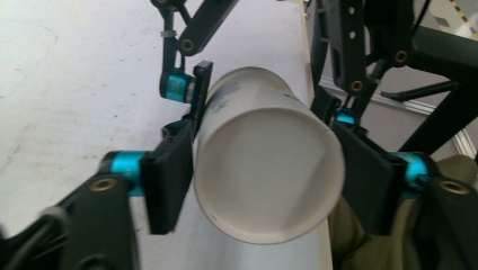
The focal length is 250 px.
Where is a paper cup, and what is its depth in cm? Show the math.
Location: (270, 172)
Opposite edges: (205, 213), (310, 112)
Span in pixels = sqrt((310 - 205)^2 + (213 - 112)^2) = 146 px
Real span: about 5.0 cm
Distance from the camera = focal length * real span / span in pixels = 250 * 5.0 / 146 = 8.6 cm
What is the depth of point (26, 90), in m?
0.238
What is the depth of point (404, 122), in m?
1.108
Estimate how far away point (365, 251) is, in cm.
30.2
